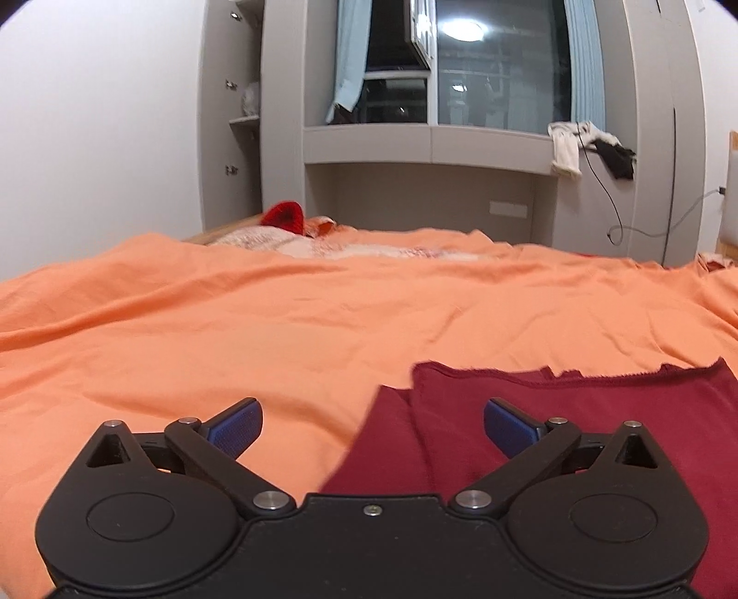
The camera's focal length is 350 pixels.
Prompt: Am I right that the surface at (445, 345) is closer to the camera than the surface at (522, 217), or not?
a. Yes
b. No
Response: a

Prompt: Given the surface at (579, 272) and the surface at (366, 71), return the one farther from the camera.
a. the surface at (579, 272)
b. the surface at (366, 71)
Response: b

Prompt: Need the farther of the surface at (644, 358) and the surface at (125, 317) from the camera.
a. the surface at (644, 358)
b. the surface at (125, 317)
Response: b

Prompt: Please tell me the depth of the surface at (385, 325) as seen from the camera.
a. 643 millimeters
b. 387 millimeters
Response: b

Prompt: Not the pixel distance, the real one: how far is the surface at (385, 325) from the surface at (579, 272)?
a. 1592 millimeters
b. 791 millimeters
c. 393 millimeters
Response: c

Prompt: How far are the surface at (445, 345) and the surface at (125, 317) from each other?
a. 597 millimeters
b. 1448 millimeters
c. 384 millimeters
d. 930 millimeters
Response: c

